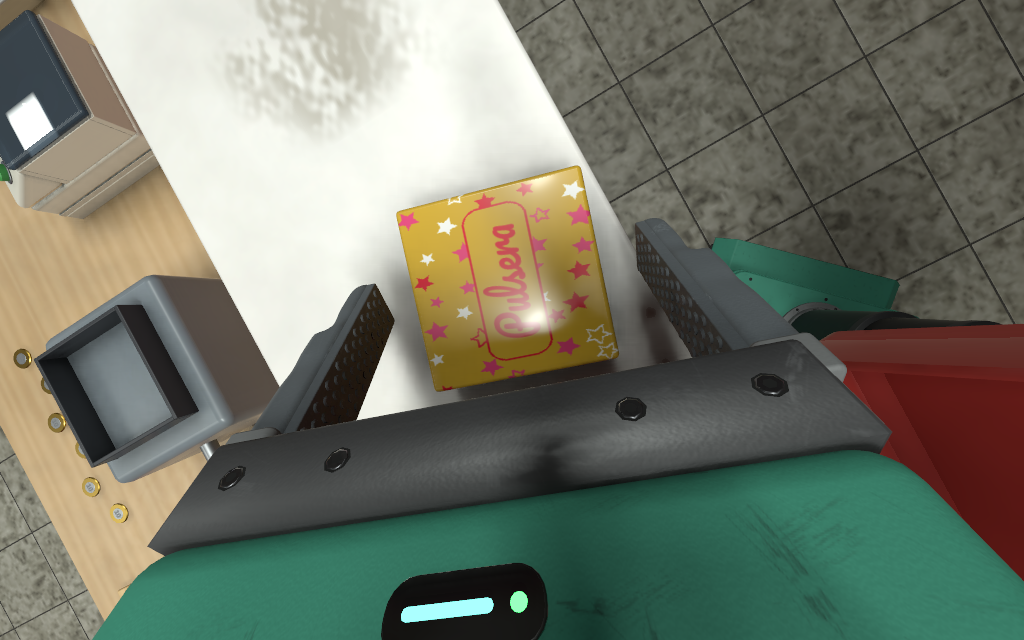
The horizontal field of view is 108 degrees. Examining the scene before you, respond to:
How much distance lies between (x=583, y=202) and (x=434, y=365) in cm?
9.2

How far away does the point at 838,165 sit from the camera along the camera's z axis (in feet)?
3.848

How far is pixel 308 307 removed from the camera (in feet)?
0.649

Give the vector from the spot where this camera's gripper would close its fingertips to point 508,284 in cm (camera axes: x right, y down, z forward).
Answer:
(0.1, 0.4, 0.3)

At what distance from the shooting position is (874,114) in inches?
45.42

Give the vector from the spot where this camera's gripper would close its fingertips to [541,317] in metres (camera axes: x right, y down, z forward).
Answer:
(0.015, 0.017, 0.002)

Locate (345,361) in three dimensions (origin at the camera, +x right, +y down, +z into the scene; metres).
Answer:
(-0.053, 0.013, 0.119)

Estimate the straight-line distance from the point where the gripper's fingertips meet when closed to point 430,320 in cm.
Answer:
3.8

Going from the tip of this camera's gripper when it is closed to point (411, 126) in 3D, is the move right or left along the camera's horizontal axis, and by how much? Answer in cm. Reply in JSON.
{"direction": "left", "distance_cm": 4.8}

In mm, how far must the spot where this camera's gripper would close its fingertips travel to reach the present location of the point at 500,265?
6

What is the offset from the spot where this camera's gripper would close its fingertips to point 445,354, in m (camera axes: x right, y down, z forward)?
(-0.026, 0.033, 0.008)

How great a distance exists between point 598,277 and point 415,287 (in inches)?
3.02

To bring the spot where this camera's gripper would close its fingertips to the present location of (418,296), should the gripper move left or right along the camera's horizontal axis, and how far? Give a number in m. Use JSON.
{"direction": "left", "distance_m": 0.037}

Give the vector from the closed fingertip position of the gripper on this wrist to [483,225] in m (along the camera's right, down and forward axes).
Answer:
(-0.009, -0.021, 0.003)

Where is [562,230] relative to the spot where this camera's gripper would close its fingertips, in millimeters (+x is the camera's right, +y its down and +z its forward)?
(23, -18, -1)

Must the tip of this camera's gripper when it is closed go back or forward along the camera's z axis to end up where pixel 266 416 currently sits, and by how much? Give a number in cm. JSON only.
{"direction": "back", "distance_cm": 5.3}

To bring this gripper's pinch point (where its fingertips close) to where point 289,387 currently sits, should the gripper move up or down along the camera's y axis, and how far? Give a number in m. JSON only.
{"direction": "down", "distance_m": 0.038}

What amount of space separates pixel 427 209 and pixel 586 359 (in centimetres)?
9.1

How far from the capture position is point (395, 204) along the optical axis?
18.9 centimetres

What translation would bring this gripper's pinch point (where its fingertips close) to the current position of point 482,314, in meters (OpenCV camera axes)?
(-0.010, 0.016, 0.005)
